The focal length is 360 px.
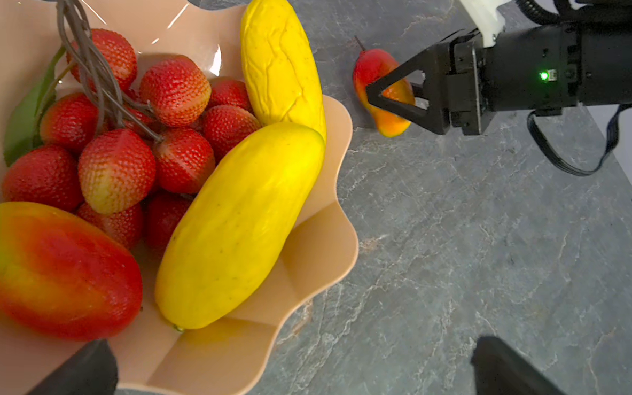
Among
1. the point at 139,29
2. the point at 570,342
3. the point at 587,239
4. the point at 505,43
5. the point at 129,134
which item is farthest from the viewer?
the point at 587,239

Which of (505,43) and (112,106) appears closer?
(112,106)

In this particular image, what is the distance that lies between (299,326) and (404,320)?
9.7 centimetres

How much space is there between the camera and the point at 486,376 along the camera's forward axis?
0.318 ft

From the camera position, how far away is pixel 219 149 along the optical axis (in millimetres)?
219

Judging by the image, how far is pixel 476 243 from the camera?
1.285 feet

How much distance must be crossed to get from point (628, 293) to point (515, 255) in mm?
195

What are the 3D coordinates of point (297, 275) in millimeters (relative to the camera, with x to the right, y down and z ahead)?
(-13, 44, 233)

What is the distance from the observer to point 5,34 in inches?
7.12

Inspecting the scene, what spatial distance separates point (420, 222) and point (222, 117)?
0.226m

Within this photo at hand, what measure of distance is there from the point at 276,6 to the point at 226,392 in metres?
0.211

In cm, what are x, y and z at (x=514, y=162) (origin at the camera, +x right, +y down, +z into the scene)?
(24.6, -4.4, 47.3)

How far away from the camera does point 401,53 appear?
1.444ft

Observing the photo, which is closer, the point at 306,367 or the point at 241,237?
the point at 241,237

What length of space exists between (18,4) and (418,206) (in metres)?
0.347

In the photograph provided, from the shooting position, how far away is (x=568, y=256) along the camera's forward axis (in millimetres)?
460

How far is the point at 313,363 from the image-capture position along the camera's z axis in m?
0.271

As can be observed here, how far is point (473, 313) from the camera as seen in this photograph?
35.9 cm

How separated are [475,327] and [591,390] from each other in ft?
0.493

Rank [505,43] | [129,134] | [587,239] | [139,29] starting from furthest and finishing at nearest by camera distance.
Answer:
[587,239] → [505,43] → [139,29] → [129,134]

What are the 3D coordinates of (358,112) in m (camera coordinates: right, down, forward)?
(0.042, -0.084, 0.372)

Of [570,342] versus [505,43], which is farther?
[570,342]

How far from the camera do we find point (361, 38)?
41.4cm
